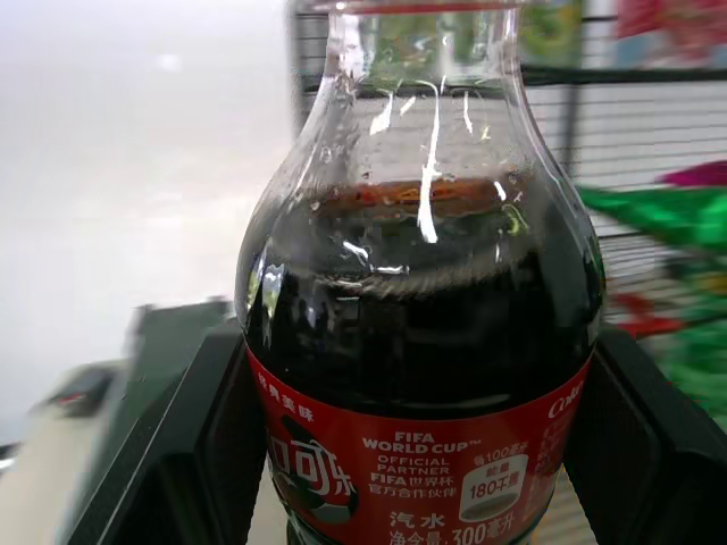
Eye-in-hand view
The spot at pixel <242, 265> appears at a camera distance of 7 centimetres.
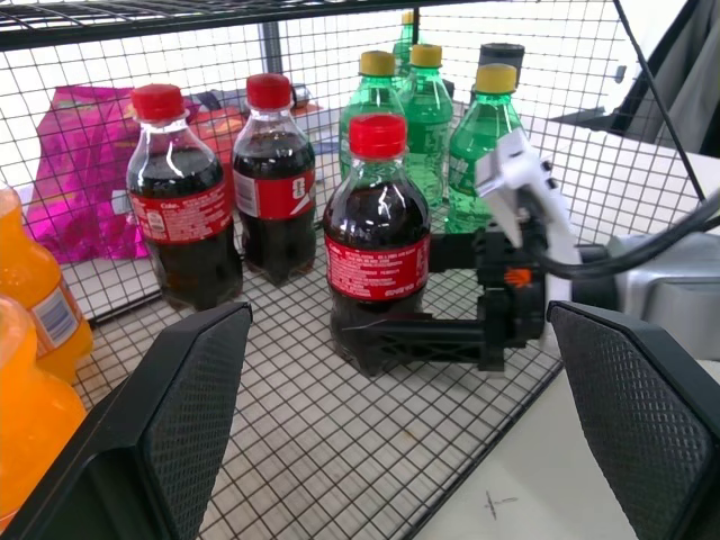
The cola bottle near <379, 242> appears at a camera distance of 24 centimetres.
